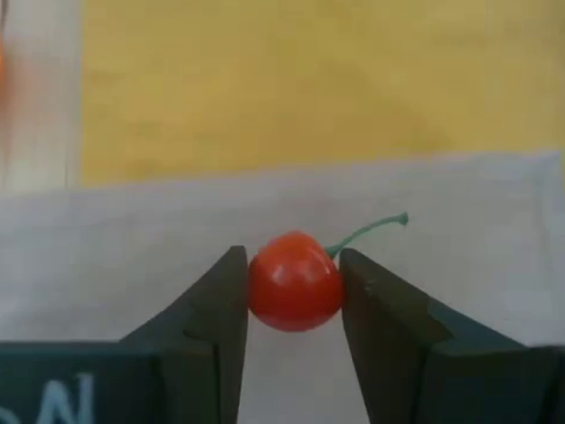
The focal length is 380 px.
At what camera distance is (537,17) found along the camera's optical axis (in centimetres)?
17.7

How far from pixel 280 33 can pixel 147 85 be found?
5.8 cm

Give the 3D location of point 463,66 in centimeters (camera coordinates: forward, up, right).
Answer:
(16.7, 6.2, 7.7)

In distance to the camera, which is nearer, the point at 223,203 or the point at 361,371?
the point at 361,371

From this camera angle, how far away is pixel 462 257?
0.513 feet

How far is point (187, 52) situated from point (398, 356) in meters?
0.134

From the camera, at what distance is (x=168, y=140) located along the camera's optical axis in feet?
0.469

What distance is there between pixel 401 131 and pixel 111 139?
11.4cm

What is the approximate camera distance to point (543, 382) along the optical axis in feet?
0.136

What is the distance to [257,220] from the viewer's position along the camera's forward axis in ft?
0.470

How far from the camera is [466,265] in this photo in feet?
0.513

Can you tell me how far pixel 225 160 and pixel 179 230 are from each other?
0.103 feet

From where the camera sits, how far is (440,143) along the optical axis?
15.9 cm

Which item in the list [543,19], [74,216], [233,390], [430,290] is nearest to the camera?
[233,390]

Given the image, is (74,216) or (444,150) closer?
(74,216)

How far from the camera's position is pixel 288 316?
10.0cm

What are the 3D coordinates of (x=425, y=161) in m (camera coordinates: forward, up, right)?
(0.157, 0.020, 0.057)
